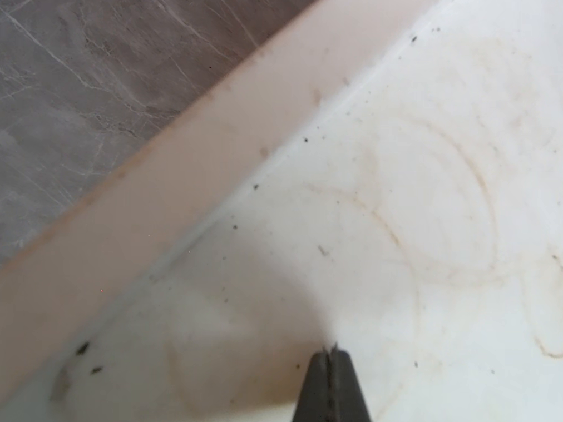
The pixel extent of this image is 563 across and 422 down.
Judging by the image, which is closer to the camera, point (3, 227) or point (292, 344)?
point (292, 344)

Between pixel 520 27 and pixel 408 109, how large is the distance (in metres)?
0.043

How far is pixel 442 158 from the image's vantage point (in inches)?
3.86

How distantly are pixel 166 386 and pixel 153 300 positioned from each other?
0.019m

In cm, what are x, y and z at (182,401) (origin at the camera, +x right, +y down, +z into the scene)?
(-2.2, 4.1, 9.8)

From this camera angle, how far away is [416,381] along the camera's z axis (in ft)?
0.335

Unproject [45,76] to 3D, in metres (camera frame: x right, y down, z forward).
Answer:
(-0.190, -0.106, 0.329)

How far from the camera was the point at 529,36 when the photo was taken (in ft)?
0.317

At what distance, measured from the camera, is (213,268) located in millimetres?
96

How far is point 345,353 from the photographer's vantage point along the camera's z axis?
93 mm

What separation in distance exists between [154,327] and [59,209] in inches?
11.14

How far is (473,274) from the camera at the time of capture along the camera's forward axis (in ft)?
0.331

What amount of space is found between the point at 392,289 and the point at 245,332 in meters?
0.039

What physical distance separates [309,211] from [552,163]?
74 millimetres

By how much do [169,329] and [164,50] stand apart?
0.294 meters

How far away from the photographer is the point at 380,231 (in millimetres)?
98

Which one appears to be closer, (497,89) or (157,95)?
(497,89)

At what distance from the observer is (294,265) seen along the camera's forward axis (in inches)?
3.84

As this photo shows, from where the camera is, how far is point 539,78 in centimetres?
9.8

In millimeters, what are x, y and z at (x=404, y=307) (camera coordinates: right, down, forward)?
(34, 24, 100)

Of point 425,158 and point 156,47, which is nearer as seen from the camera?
point 425,158
